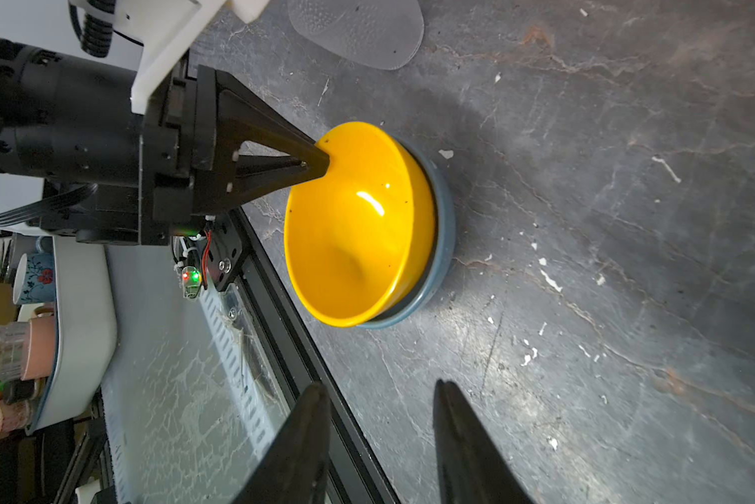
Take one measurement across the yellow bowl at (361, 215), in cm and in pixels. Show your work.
True size ≈ 10.7 cm
Opposite edges: (311, 313), (403, 148)
Apparent size = sqrt((403 - 311)^2 + (313 - 148)^2) = 189 px
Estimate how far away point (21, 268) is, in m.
0.605
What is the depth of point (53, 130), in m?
0.144
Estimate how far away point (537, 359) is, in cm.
18.5
